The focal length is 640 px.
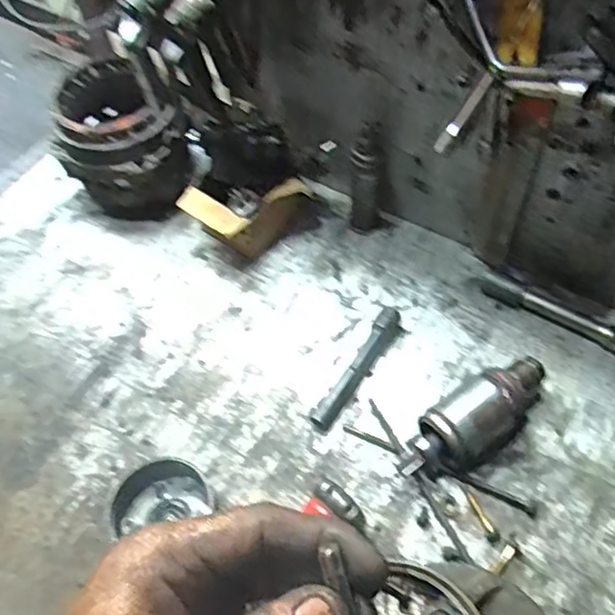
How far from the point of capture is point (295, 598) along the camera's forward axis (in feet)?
0.716

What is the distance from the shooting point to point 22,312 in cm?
64.3

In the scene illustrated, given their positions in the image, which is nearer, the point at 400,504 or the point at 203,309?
the point at 400,504

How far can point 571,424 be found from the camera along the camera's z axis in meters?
0.550

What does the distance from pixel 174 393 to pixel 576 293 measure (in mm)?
396

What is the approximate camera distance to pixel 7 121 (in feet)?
2.829

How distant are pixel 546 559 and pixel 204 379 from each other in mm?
324

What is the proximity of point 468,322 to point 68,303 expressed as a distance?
40.3 cm

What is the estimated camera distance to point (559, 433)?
0.546 metres

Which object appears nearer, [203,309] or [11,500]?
[11,500]

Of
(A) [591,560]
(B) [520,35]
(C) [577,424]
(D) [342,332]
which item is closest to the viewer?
(B) [520,35]

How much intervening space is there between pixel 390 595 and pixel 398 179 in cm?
42.6

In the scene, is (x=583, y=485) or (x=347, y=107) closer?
(x=583, y=485)

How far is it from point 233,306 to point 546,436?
31.4 centimetres

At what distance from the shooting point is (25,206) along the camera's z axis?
752 mm

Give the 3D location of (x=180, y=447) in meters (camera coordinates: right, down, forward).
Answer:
(-0.112, 0.123, 0.559)

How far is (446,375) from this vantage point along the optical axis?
1.903 ft

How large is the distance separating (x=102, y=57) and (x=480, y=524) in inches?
22.87

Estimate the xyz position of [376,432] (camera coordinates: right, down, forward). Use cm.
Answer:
(6.0, 10.9, 55.3)

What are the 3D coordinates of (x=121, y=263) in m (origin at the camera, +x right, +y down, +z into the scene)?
(-0.196, -0.047, 0.671)

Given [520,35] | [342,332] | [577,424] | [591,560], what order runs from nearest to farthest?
[520,35] → [591,560] → [577,424] → [342,332]

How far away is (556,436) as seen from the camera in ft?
1.785

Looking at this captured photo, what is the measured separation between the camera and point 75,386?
0.594 metres
